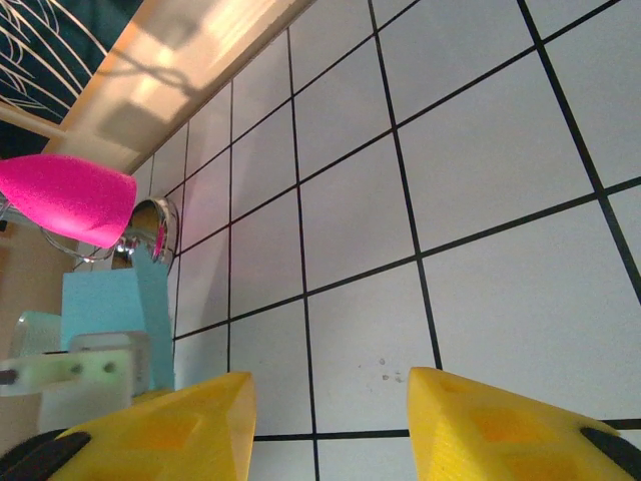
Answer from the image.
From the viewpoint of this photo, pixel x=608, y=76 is 199 millimeters away.
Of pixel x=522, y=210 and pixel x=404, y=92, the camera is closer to pixel x=522, y=210.
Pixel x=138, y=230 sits 505 millimeters from the camera.
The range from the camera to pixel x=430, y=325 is 232 millimeters.
